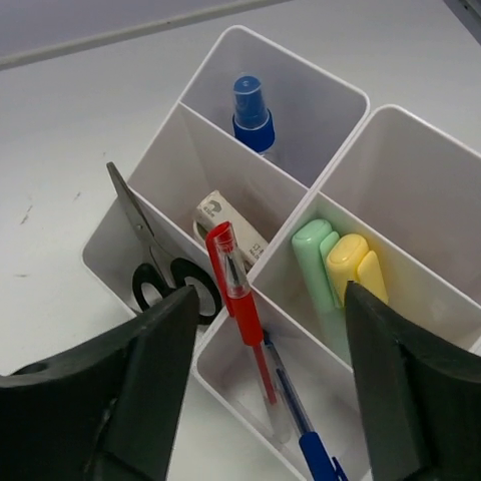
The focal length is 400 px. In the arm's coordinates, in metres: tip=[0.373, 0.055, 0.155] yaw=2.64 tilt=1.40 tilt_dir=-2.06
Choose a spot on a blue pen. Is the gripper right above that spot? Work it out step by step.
Blue pen: at (319, 463)
Going straight down, the gripper lands at: (281, 334)
Error right in the image ≈ 0.017 m
Error up in the image ≈ -0.056 m
Image right, in the arm's axes = (cos(yaw), sin(yaw)) = (cos(2.64), sin(2.64)) = (-0.877, 0.481)
Image up, in the arm's axes = (-sin(yaw), cos(yaw)) = (-0.481, -0.877)
Move = error right * image right + error up * image up = 0.017 * (-0.877, 0.481) + (-0.056) * (-0.481, -0.877) = (0.012, 0.057) m
Target = tip + move = (0.373, 0.055) + (0.012, 0.057) = (0.385, 0.112) m
Distance to move = sqrt(0.012^2 + 0.057^2) = 0.058 m
Lined up (within 0.02 m)? 0.058 >= 0.02, so no
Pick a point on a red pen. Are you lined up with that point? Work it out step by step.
Red pen: at (227, 265)
Going straight down, the gripper lands at: (281, 334)
Error right in the image ≈ -0.020 m
Error up in the image ≈ 0.019 m
Image right, in the arm's axes = (cos(yaw), sin(yaw)) = (cos(2.64), sin(2.64)) = (-0.877, 0.481)
Image up, in the arm's axes = (-sin(yaw), cos(yaw)) = (-0.481, -0.877)
Move = error right * image right + error up * image up = -0.020 * (-0.877, 0.481) + 0.019 * (-0.481, -0.877) = (0.008, -0.026) m
Target = tip + move = (0.373, 0.055) + (0.008, -0.026) = (0.381, 0.029) m
Distance to move = sqrt(0.008^2 + (-0.026)^2) = 0.027 m
Lined up (within 0.02 m)? 0.027 >= 0.02, so no
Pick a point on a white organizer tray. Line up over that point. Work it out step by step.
White organizer tray: at (461, 234)
Going straight down, the gripper lands at: (281, 334)
Error right in the image ≈ 0.094 m
Error up in the image ≈ 0.046 m
Image right, in the arm's axes = (cos(yaw), sin(yaw)) = (cos(2.64), sin(2.64)) = (-0.877, 0.481)
Image up, in the arm's axes = (-sin(yaw), cos(yaw)) = (-0.481, -0.877)
Move = error right * image right + error up * image up = 0.094 * (-0.877, 0.481) + 0.046 * (-0.481, -0.877) = (-0.105, 0.005) m
Target = tip + move = (0.373, 0.055) + (-0.105, 0.005) = (0.268, 0.060) m
Distance to move = sqrt((-0.105)^2 + 0.005^2) = 0.105 m
Lined up before the move (within 0.02 m)? 0.105 >= 0.02, so no
